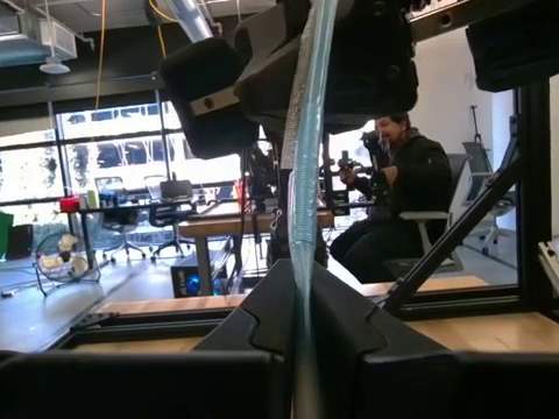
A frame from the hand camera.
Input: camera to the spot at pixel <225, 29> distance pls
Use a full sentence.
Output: The spot at pixel <225, 29> is at a depth of 418.2 cm.
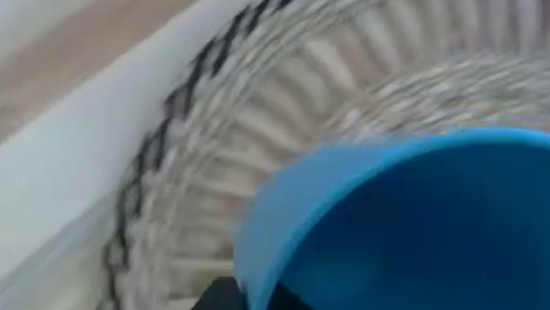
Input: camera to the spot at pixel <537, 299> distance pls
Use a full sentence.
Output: The spot at pixel <537, 299> is at a depth of 13.5 cm.
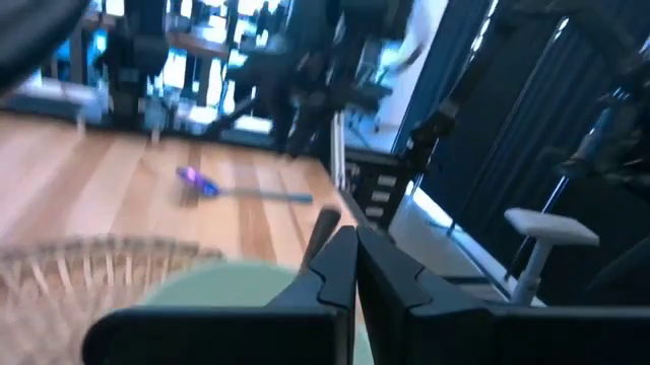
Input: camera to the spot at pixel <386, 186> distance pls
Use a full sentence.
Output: The spot at pixel <386, 186> is at a depth of 75.9 cm.
